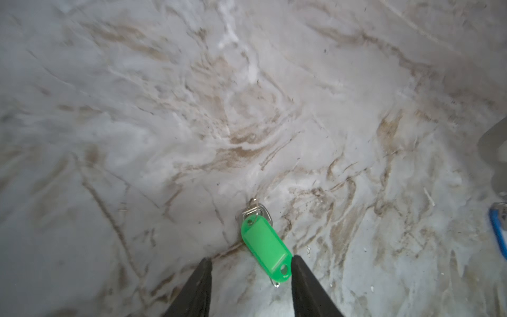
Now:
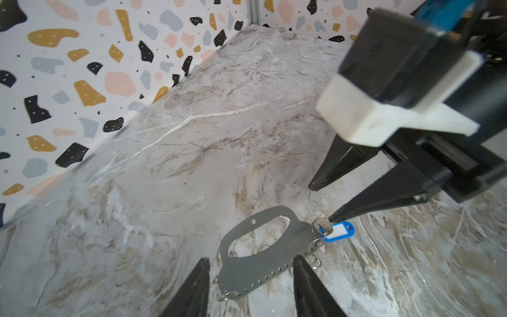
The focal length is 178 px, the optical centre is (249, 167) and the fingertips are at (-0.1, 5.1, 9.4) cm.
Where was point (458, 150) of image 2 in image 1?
out of view
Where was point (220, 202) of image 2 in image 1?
[359, 110]
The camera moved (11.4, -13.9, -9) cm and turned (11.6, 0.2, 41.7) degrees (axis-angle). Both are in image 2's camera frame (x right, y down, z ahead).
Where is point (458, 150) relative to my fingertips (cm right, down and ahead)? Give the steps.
In image 1: out of view, so can't triangulate
Depth by eye ≈ 10.8 cm
Right of the camera = (x − centre x) × depth / focal length = (458 − 249) × 10.8 / 178 = 12.7 cm
Down from the camera = (y − centre y) × depth / focal length = (150 − 167) × 10.8 / 178 = -1.0 cm
From the fingertips = (right, down, depth) − fingertips = (12.7, -1.0, 10.8) − (-0.1, 5.1, 9.4) = (12.8, -6.1, 1.4) cm
Between the fingers? no
